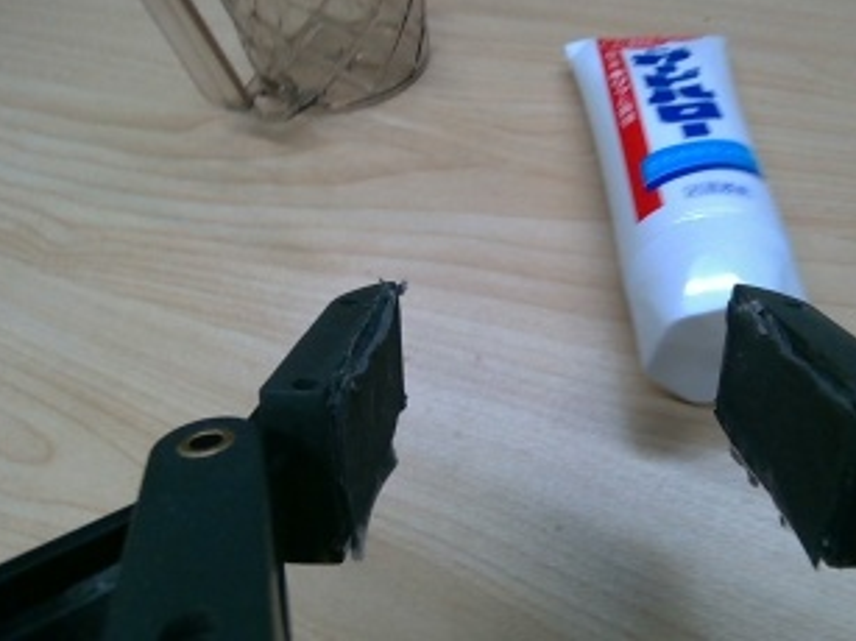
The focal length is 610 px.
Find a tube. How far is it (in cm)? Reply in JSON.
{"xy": [681, 182], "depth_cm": 14.3}
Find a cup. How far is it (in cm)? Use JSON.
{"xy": [327, 37], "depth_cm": 20.7}
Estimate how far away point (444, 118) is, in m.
0.225
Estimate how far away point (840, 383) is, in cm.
7.3
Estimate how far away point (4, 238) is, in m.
0.201
